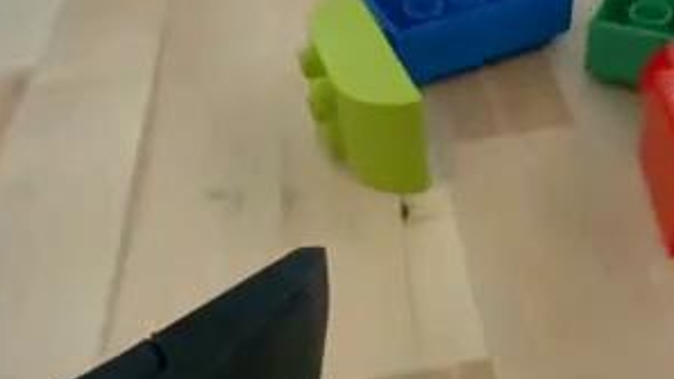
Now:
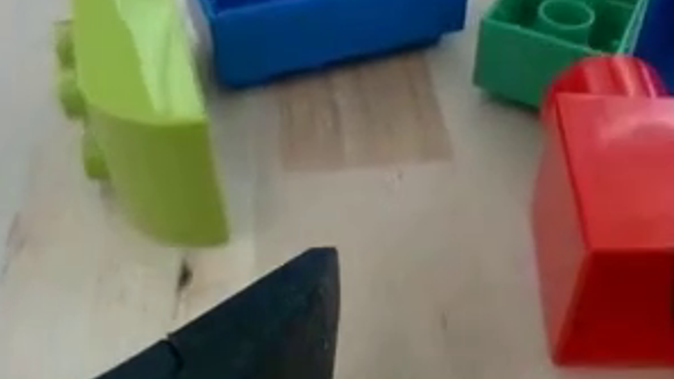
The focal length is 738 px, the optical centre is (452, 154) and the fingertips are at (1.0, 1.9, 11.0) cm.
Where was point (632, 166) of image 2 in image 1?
out of view
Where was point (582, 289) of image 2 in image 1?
out of view
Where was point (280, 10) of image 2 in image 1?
[439, 27]
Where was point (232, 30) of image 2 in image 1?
[409, 45]
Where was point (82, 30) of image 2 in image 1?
[329, 51]
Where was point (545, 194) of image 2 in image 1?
[651, 139]
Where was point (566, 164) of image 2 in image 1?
[667, 118]
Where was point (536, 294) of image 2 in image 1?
[649, 208]
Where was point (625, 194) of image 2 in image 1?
out of view
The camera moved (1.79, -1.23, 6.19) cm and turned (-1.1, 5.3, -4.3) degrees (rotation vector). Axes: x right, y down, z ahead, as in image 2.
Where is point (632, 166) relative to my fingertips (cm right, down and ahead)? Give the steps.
Match in image 1: out of view, so can't triangulate
Estimated depth ≈ 12.2 cm
Right of the camera = (x - centre x) * depth / focal length = (632 - 452) * 12.2 / 738 = 3.0 cm
Down from the camera = (y - centre y) * depth / focal length = (166 - 154) * 12.2 / 738 = 0.2 cm
From the fingertips = (right, down, depth) - fingertips = (3.0, 0.2, 12.2) - (1.0, 1.9, 11.0) = (2.0, -1.7, 1.2) cm
Between the fingers? no
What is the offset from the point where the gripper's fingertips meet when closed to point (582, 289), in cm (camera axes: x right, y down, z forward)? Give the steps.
Match in image 1: out of view, so can't triangulate
Estimated depth ≈ 11.6 cm
Right of the camera = (x - centre x) * depth / focal length = (582 - 452) * 11.6 / 738 = 2.0 cm
Down from the camera = (y - centre y) * depth / focal length = (289 - 154) * 11.6 / 738 = 2.1 cm
From the fingertips = (right, down, depth) - fingertips = (2.0, 2.1, 11.6) - (1.0, 1.9, 11.0) = (1.0, 0.2, 0.6) cm
Between the fingers? maybe
